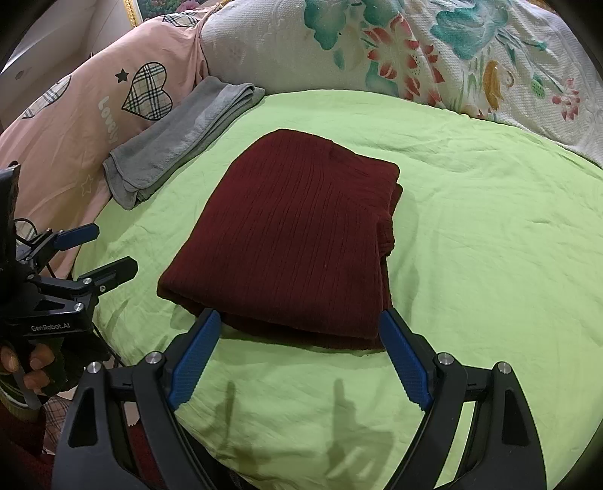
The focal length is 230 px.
Camera distance of the point at [177, 149] (millimeters)?
Answer:
470 millimetres.
How far does the camera sit from the point at [237, 375] (millimeters)?
Answer:
197 millimetres.
Estimate how far from the lens the point at [448, 150] is. In millimeters, please.
Answer:
324 millimetres.
Does the point at [253, 230] lie farther from the camera than the point at [423, 127]?
Answer:
No.
Range to the point at [222, 137] (millimeters)?
Answer:
515 millimetres.
